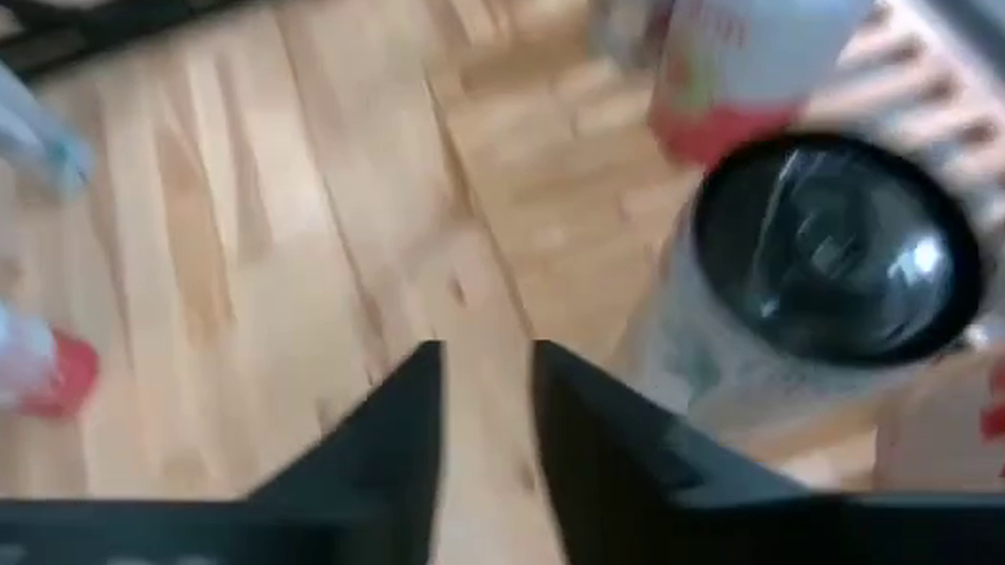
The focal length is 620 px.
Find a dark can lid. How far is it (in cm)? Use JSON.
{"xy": [835, 241], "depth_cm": 11.9}
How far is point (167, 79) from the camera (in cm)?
60.2
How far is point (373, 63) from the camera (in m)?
0.57
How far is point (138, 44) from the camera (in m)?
0.62
